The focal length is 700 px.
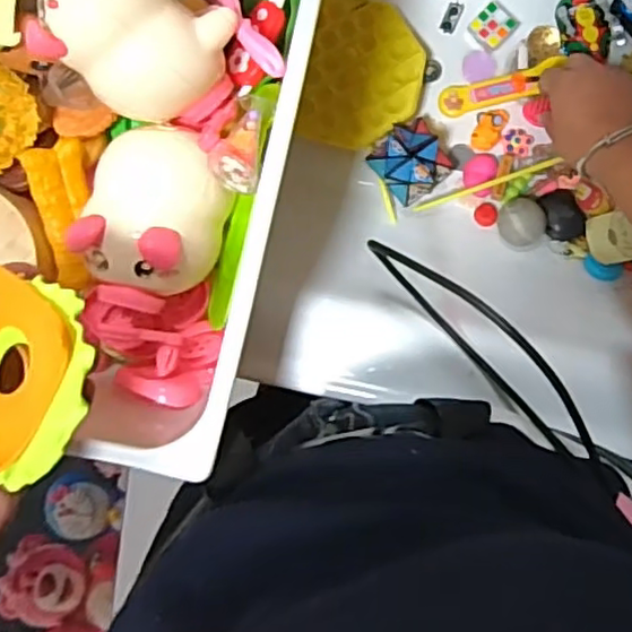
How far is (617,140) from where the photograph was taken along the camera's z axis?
16.56 inches

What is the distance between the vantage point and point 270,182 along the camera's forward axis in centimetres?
36.9

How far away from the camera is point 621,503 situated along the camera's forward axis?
0.369 m

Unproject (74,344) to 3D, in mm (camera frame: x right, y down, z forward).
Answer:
(-88, 6, 299)

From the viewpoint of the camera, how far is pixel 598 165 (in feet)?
1.439

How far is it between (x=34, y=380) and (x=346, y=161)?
315 millimetres

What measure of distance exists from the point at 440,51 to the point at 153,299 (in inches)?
12.90

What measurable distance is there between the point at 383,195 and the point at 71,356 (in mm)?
333

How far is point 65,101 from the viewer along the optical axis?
43.3 centimetres

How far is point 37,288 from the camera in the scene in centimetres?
31.1

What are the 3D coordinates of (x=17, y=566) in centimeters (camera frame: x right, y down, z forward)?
(-49.9, 41.5, 149.7)

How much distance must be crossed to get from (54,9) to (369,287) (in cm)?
25.8

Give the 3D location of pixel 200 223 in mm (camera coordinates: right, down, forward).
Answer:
(-60, -55, 404)

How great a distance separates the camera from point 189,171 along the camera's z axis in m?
0.395

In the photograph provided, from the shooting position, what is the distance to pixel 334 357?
0.495 m

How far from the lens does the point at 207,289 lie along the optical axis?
17.83 inches
